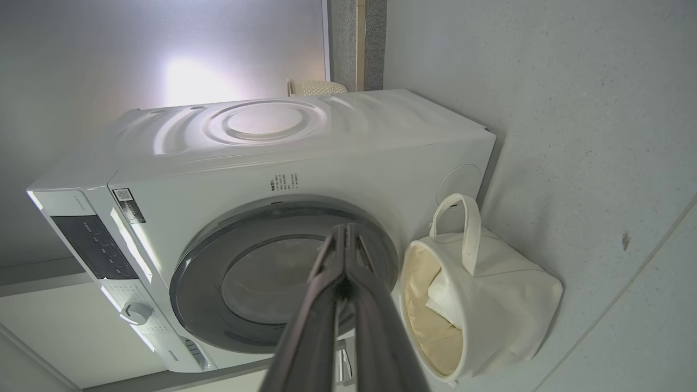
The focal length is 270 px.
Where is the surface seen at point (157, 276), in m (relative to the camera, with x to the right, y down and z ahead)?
(-0.360, 0.152, 0.506)

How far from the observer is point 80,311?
1333mm

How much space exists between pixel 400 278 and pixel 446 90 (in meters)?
0.532

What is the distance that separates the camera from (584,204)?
43.1 cm

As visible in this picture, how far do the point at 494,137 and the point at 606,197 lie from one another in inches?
8.83

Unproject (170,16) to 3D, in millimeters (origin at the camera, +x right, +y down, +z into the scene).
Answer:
(-680, -700, 1013)

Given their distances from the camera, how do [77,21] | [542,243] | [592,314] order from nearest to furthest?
[592,314], [542,243], [77,21]

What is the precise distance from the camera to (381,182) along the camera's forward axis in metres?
0.531

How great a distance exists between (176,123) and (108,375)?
1972mm

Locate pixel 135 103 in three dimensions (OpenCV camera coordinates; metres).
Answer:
(-0.880, -0.389, 1.103)

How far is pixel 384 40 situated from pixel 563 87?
74.7cm

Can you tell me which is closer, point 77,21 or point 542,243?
point 542,243

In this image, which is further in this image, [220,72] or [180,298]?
[220,72]

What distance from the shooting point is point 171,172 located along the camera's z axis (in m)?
0.420

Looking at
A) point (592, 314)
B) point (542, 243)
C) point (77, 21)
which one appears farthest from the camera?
point (77, 21)

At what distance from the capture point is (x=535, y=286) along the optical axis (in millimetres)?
478

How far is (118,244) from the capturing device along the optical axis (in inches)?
17.87

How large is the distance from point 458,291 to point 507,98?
15.91 inches

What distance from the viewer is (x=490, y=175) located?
0.623 m

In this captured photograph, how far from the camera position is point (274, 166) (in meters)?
0.454

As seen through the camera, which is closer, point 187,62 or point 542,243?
point 542,243

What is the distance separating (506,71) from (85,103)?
146.6 centimetres

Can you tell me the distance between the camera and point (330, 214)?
485mm
